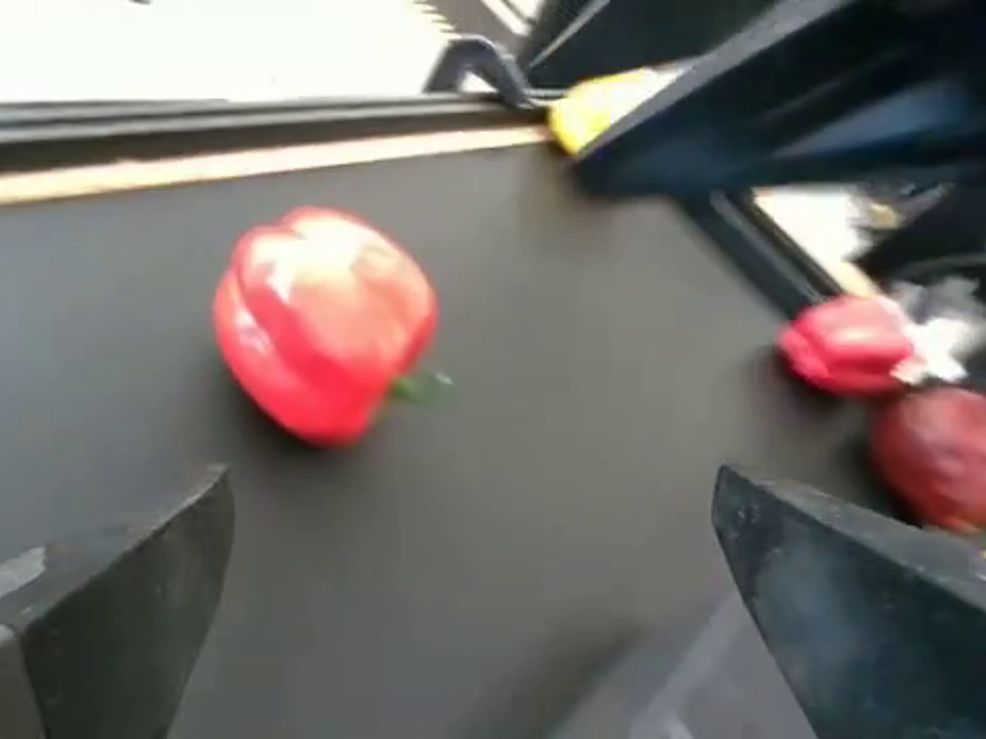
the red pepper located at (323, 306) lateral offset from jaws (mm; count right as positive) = -45
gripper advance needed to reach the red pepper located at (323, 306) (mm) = 135
